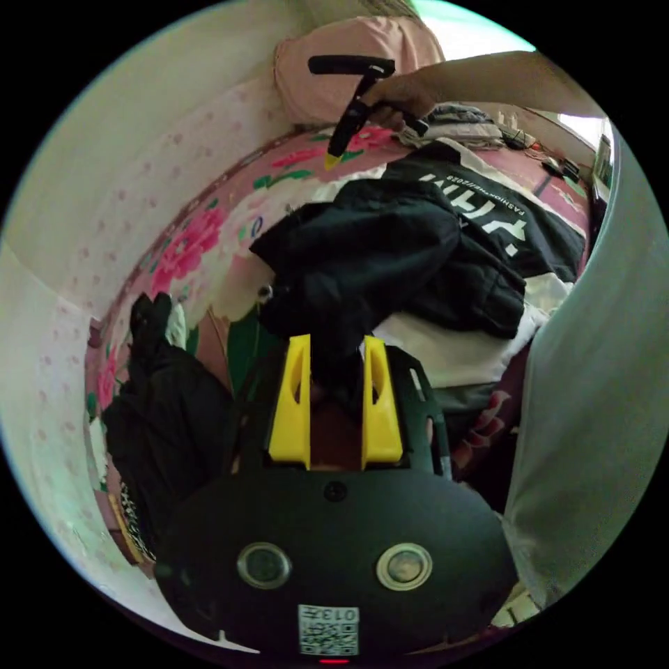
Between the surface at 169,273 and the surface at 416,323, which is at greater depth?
The surface at 169,273.
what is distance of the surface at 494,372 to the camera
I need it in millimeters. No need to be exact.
181 mm.
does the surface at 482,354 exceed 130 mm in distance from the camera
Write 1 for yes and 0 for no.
1
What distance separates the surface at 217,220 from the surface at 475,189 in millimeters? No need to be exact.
887 mm.
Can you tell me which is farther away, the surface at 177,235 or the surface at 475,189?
The surface at 177,235.
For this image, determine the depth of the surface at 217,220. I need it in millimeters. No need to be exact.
633 mm.
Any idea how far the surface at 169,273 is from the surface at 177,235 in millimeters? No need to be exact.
400 mm.
